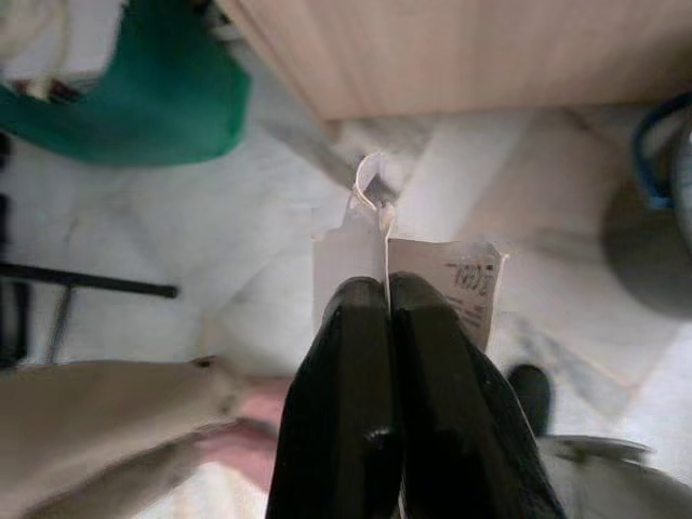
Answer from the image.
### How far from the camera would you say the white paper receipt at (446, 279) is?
12.0 cm

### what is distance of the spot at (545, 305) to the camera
63.3 cm

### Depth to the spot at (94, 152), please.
81.8 cm

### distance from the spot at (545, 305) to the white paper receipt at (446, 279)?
57.8 cm

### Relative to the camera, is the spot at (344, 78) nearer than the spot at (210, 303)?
yes

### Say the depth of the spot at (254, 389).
67.5 cm

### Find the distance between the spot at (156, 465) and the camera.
56.3 cm

